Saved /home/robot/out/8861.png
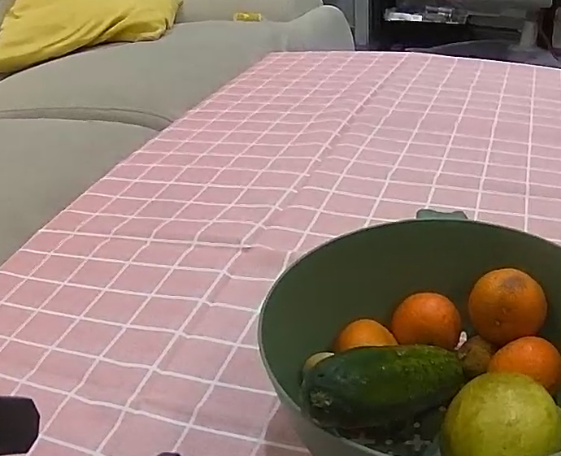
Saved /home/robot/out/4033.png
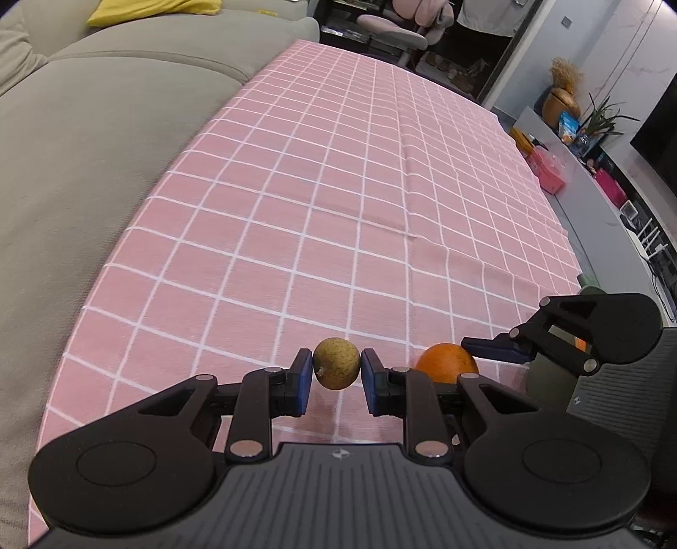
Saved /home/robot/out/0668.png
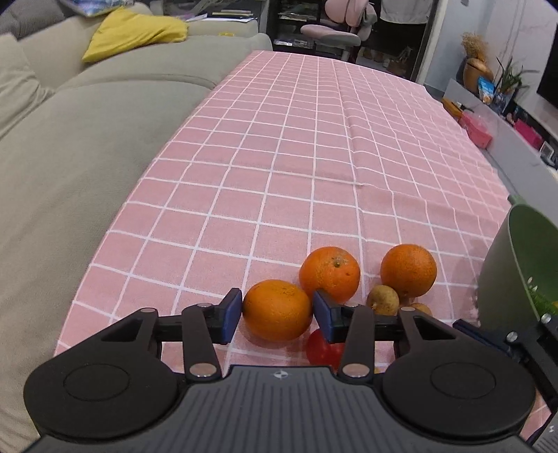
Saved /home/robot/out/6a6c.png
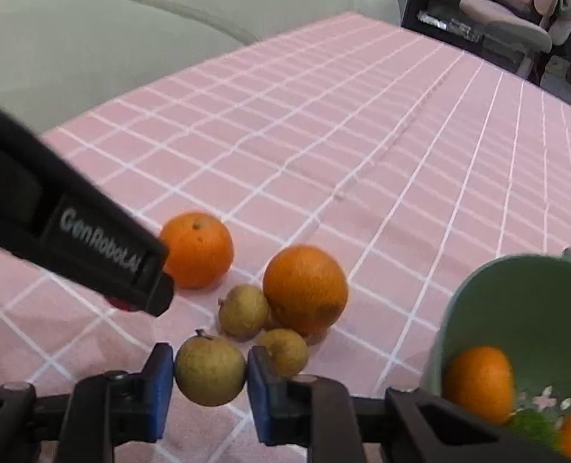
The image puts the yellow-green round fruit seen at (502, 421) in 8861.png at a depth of 10 inches.
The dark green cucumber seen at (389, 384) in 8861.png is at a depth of 10 inches.
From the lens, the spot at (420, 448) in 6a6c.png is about 3 inches away.
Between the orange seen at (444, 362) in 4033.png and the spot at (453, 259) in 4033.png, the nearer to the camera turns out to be the orange seen at (444, 362) in 4033.png.
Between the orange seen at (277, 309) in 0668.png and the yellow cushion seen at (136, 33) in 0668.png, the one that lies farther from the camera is the yellow cushion.
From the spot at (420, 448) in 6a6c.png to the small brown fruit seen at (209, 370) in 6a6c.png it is 3 inches.
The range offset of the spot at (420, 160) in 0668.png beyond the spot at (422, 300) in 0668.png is 6 inches.
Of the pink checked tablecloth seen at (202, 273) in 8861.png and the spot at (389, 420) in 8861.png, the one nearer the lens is the spot at (389, 420) in 8861.png.
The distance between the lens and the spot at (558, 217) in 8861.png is 21 inches.
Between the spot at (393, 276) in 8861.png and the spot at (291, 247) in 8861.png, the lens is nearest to the spot at (393, 276) in 8861.png.
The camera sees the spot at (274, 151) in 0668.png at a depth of 12 inches.
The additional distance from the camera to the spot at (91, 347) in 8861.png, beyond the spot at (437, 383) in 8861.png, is 6 inches.
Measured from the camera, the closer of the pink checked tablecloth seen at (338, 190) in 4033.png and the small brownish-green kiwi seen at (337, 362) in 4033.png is the small brownish-green kiwi.
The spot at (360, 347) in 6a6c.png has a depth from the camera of 10 inches.
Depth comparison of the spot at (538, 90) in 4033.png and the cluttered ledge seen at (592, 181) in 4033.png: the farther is the spot at (538, 90) in 4033.png.
